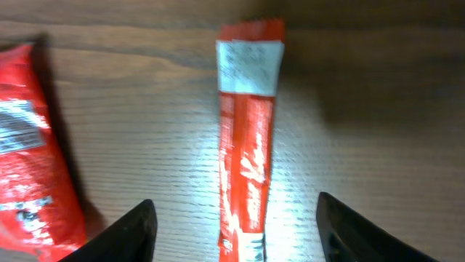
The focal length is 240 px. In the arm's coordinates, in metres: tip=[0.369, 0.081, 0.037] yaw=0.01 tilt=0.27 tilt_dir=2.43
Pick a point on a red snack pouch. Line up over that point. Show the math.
Red snack pouch: at (249, 44)
Going straight down, the gripper lands at: (244, 177)
Error right in the picture ≈ 0.002 m
Error up in the picture ≈ 0.068 m
Picture right, in the arm's axes = (cos(yaw), sin(yaw)) = (cos(0.01), sin(0.01)) = (1.000, 0.010)
Picture up, in the arm's axes = (-sin(yaw), cos(yaw)) = (-0.010, 1.000)
Move = error right · picture right + error up · picture up = 0.002 · (1.000, 0.010) + 0.068 · (-0.010, 1.000) = (0.001, 0.068) m
New position = tip + move = (0.369, 0.081) + (0.001, 0.068) = (0.370, 0.149) m
Length of the move = √(0.001² + 0.068²) = 0.068 m
Lined up to begin with (within 0.02 m)? 0.068 ≥ 0.02, so no
